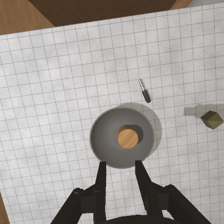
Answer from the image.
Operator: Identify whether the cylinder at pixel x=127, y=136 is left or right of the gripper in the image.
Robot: right
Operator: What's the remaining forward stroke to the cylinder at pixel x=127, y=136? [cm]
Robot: 20.4
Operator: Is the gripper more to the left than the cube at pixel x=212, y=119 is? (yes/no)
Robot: yes
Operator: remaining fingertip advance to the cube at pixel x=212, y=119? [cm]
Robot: 21.6
